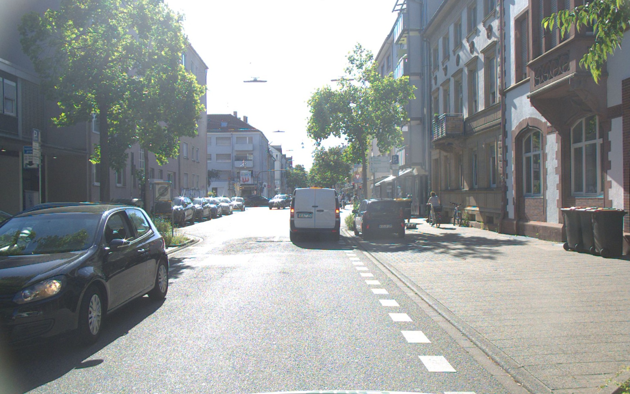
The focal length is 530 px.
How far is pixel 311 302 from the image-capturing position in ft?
26.0

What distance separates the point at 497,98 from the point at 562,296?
1452 cm

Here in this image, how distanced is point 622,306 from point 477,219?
16.8 metres

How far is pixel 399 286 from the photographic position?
973 centimetres

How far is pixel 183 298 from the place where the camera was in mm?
8403

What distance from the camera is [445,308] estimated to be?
7509 mm

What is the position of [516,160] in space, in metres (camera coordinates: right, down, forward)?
(7.16, -1.17, 19.33)

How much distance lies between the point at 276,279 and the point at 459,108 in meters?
19.5

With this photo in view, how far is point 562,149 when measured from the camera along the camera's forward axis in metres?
15.8

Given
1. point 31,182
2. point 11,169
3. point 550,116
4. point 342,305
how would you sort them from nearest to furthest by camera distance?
1. point 342,305
2. point 550,116
3. point 11,169
4. point 31,182

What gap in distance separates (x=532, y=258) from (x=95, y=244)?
32.4ft

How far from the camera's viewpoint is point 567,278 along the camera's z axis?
948cm

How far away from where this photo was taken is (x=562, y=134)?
15.8 m

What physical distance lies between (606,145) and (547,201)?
3.66m

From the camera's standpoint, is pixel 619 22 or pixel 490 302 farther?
pixel 490 302

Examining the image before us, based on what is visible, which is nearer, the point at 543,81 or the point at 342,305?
the point at 342,305

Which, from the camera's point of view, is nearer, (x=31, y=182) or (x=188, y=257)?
(x=188, y=257)

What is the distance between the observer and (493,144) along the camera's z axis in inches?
872

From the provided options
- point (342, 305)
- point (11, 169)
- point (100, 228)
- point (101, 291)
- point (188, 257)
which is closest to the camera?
point (101, 291)

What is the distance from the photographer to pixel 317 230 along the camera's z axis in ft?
61.4

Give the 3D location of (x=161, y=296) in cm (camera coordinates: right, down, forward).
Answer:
(-244, 150, 813)

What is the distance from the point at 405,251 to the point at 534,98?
5882 millimetres

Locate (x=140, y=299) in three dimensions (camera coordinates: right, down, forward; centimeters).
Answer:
(-278, 156, 819)
